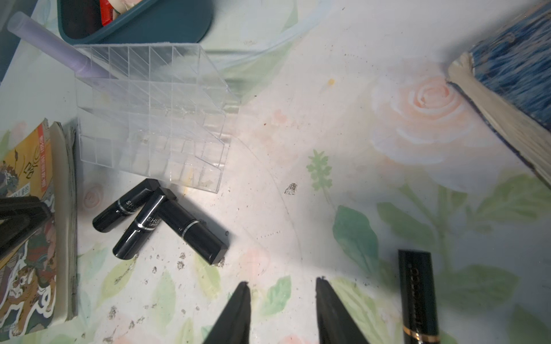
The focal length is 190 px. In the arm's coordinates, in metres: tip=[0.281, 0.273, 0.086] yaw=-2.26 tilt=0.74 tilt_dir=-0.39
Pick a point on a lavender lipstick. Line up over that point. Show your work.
Lavender lipstick: pixel (59, 50)
Spot straight below the gripper: (302, 263)
Error right in the picture ≈ -0.175 m
Error up in the picture ≈ 0.154 m
Picture right, in the arm's axes = (cos(yaw), sin(yaw)) = (cos(-2.26), sin(-2.26)) = (-0.636, -0.772)
Picture up, in the arm's axes = (-sin(yaw), cos(yaw)) = (0.772, -0.636)
Move = error right × picture right + error up × picture up = -0.175 × (-0.636, -0.772) + 0.154 × (0.772, -0.636) = (0.230, 0.037) m
Target = tip + move = (0.281, 0.273) + (0.230, 0.037) = (0.511, 0.310) m
Length of the move = √(0.230² + 0.037²) = 0.233 m
Lined up before moving (within 0.02 m)? 0.233 ≥ 0.02, so no
